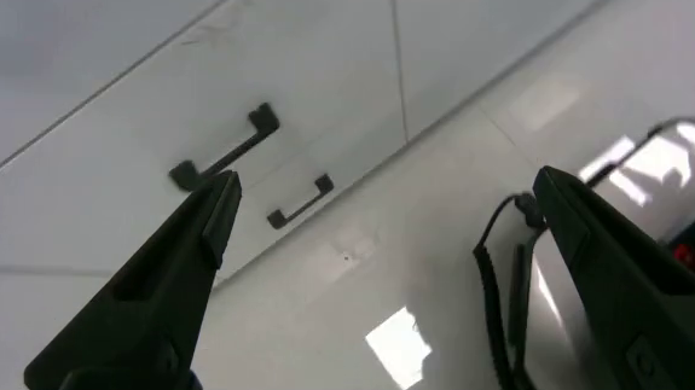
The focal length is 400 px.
Okay, the point at (467, 354) versus the point at (99, 4): which one's closer to the camera?
Answer: The point at (99, 4)
Tell me the distance from the viewpoint to the point at (515, 140). In cm, please.
Answer: 70.2 centimetres
What depth would a depth sensor at the camera report for the point at (330, 77) in cm?
Answer: 34.3 centimetres
Of the point at (640, 19) and the point at (459, 63), which lies nearer to the camera?
Answer: The point at (459, 63)
The point at (592, 144) is less than 30 centimetres from camera, true? Write 1 for yes and 0 for no.
Answer: 0
In the actual world, the point at (515, 140) is how far from the point at (459, 63) in cm?
Answer: 28.3 centimetres
